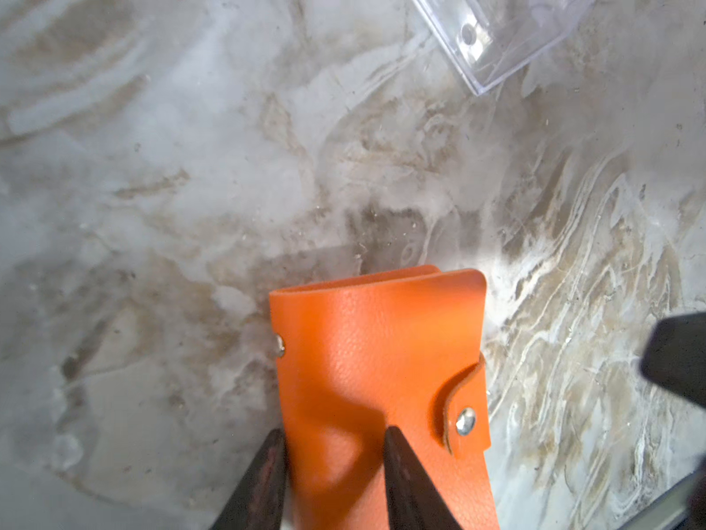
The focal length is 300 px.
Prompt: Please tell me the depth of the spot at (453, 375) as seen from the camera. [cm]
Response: approx. 10.2cm

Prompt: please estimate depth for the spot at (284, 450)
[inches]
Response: approx. 3.3in

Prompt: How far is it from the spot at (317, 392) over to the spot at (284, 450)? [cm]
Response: approx. 2.0cm

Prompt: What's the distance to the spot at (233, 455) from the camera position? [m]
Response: approx. 0.088m

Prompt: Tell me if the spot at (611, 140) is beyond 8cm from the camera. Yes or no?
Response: yes

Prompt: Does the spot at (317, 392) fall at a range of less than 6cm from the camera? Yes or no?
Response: no

